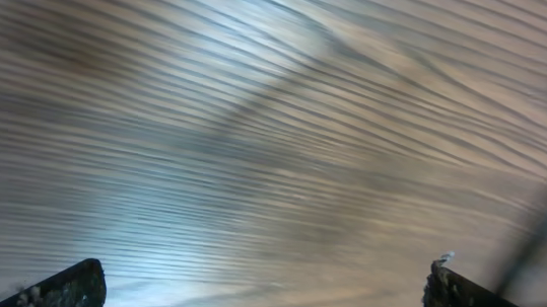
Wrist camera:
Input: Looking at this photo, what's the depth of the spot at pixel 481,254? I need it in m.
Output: Depth: 0.270 m.
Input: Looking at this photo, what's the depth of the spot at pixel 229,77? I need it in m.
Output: Depth: 0.157 m.
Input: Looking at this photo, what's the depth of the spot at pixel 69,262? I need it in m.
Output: Depth: 0.164 m.
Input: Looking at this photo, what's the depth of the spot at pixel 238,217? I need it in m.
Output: Depth: 0.186 m.
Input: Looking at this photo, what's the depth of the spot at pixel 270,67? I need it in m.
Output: Depth: 0.161 m.
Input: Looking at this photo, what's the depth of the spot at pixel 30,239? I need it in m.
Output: Depth: 0.154 m.
